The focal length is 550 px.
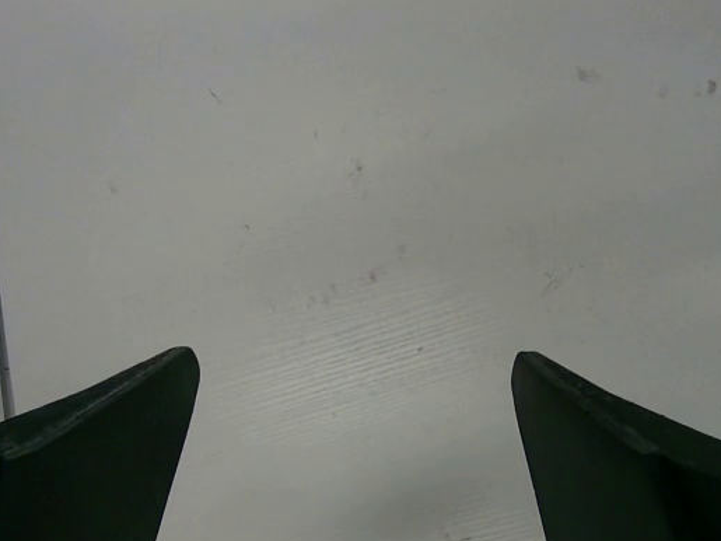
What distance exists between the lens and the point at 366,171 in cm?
42.0

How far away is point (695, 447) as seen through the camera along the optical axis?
0.078 metres

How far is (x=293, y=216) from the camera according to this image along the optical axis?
1.365ft

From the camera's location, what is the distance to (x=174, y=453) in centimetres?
13.6

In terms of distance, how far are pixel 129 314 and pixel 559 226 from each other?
32.3 centimetres

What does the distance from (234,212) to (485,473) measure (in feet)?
0.857

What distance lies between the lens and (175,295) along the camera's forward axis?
0.408 meters

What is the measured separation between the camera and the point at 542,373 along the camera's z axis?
0.402 feet

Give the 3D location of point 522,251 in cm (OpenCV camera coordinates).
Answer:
(11.8, -1.3, 39.4)

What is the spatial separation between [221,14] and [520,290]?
33.3cm

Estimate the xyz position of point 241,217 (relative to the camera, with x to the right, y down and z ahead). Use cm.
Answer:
(-9.0, -3.9, 41.9)

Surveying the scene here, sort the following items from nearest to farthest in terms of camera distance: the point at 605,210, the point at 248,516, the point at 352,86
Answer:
the point at 248,516 → the point at 605,210 → the point at 352,86

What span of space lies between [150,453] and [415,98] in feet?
1.211

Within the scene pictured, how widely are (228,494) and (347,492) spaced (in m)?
0.082

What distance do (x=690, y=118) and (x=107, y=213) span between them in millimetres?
453

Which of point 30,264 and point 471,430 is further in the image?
point 30,264

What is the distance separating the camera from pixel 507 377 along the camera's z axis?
1.222ft

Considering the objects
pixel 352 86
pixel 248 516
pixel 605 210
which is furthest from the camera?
pixel 352 86

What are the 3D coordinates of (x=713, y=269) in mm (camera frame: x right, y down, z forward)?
(251, -1, 380)

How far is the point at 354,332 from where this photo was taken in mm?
390

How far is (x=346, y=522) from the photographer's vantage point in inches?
14.05

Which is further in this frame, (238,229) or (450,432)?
(238,229)

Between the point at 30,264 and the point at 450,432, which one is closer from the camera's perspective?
the point at 450,432
